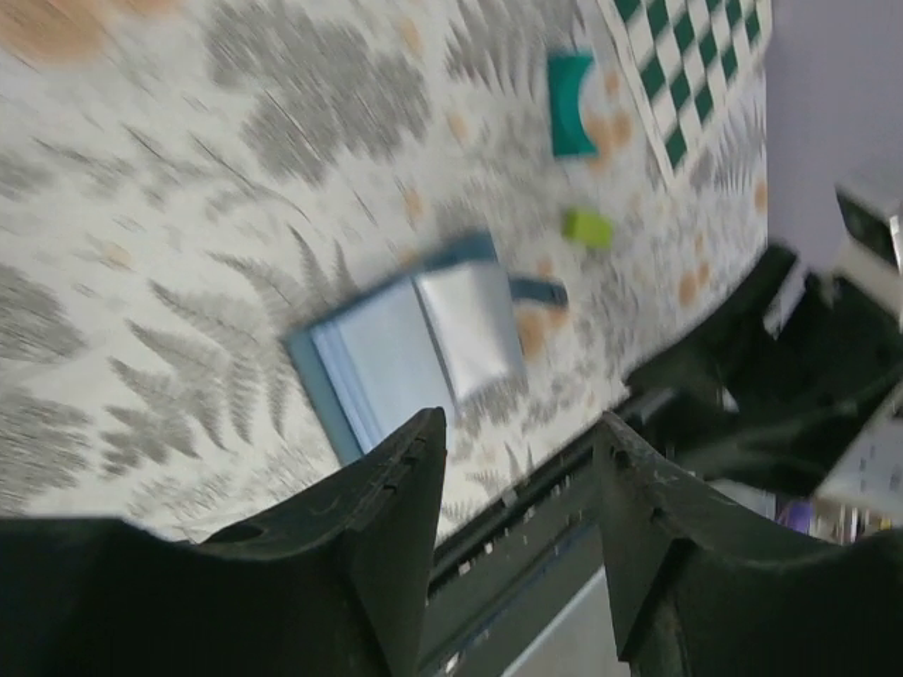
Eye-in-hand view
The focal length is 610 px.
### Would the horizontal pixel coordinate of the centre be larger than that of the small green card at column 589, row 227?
no

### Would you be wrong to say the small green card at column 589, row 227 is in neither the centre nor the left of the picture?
no

